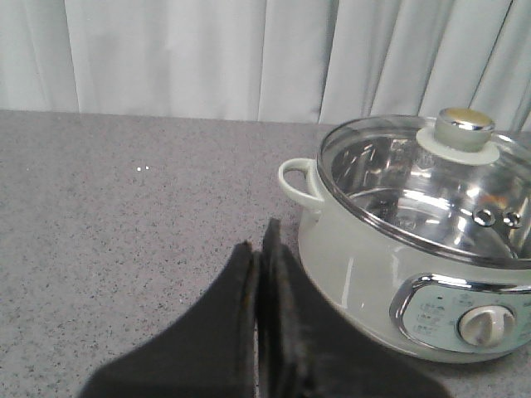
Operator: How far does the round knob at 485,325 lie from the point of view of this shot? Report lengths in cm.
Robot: The depth is 29.0 centimetres.
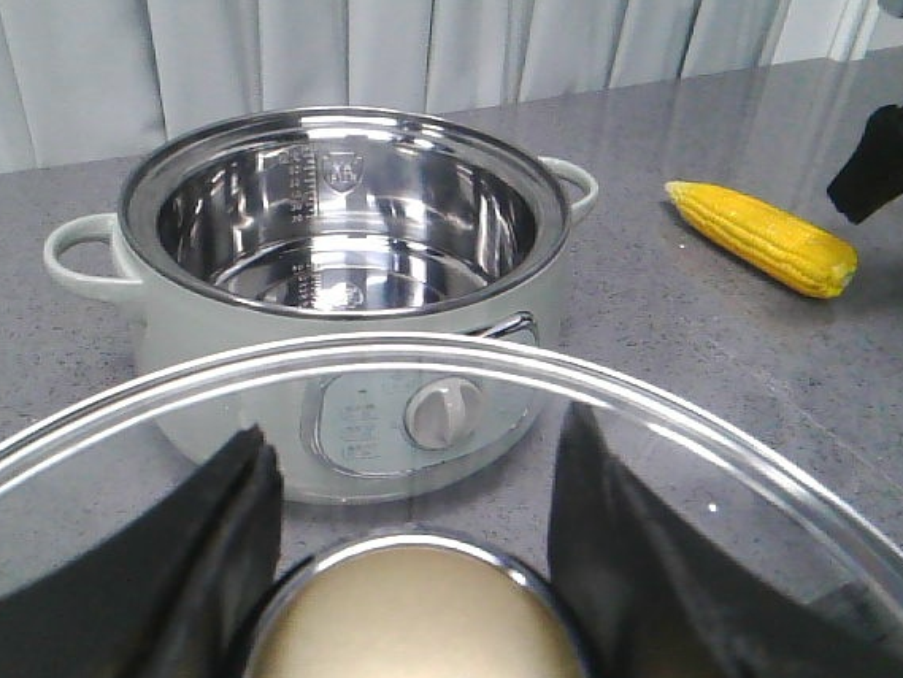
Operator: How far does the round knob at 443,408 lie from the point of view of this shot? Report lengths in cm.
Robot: The depth is 35.7 centimetres.
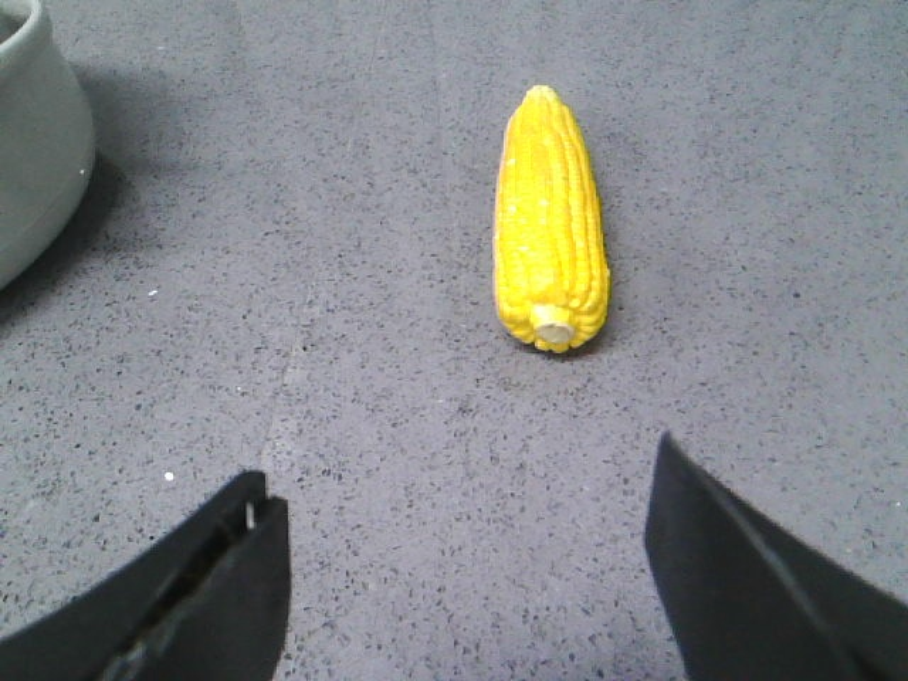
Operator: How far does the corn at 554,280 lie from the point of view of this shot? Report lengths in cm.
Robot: The depth is 29.1 centimetres.
